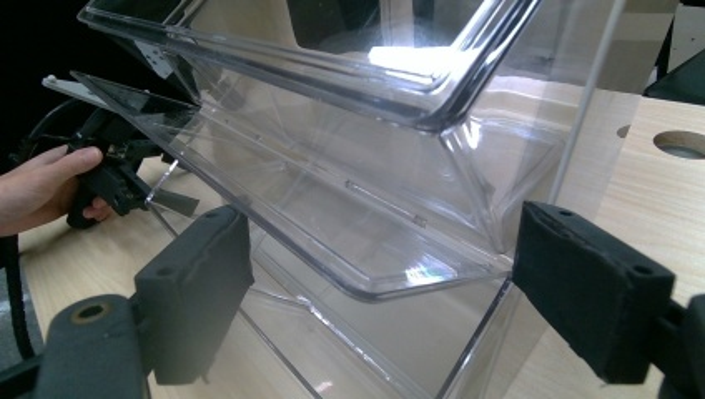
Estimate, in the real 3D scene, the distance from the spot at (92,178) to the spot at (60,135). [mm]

about 71 millimeters

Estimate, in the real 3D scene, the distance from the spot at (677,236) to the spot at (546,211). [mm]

about 272 millimeters

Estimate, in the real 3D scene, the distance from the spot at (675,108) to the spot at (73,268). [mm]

about 660 millimeters

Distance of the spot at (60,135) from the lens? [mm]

about 368 millimeters

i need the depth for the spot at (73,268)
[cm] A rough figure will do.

about 36 centimeters

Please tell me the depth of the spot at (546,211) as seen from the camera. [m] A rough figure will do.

about 0.09 meters

